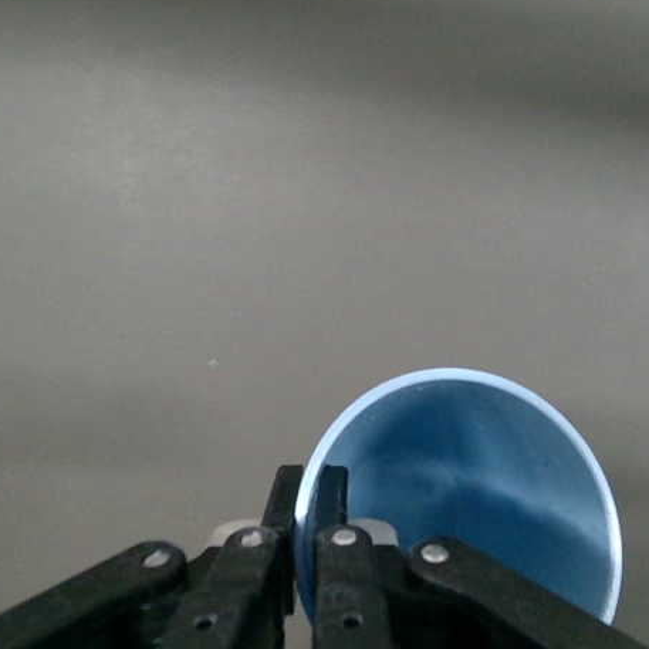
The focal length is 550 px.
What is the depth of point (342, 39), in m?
0.514
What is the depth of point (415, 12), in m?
0.511
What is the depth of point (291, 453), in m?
0.555
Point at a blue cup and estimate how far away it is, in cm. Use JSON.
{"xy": [452, 450], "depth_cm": 19.9}
